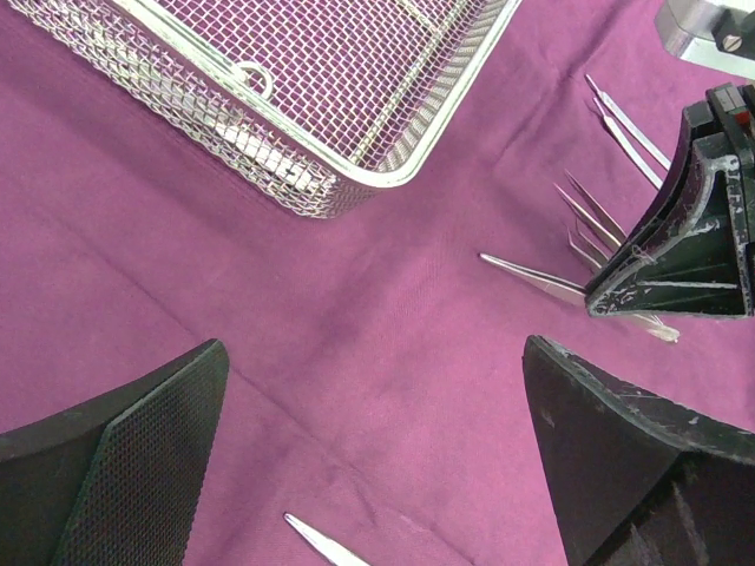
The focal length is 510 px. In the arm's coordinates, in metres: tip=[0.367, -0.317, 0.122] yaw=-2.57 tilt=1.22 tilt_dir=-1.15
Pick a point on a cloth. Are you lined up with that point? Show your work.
Cloth: pixel (80, 250)
Spot straight below the gripper: (290, 386)
Offset right in the image ≈ -0.094 m
Offset up in the image ≈ 0.051 m
Image right, in the arm's axes = (cos(yaw), sin(yaw)) = (cos(-2.57), sin(-2.57)) = (-0.841, -0.541)
Image up, in the arm's axes = (-sin(yaw), cos(yaw)) = (0.541, -0.841)
Move = offset right × image right + offset up × image up = -0.094 × (-0.841, -0.541) + 0.051 × (0.541, -0.841) = (0.107, 0.008) m
Target = tip + move = (0.367, -0.317) + (0.107, 0.008) = (0.474, -0.309) m
Distance to move = √(0.107² + 0.008²) = 0.107 m
Lined up (within 0.02 m)? 0.107 ≥ 0.02, so no
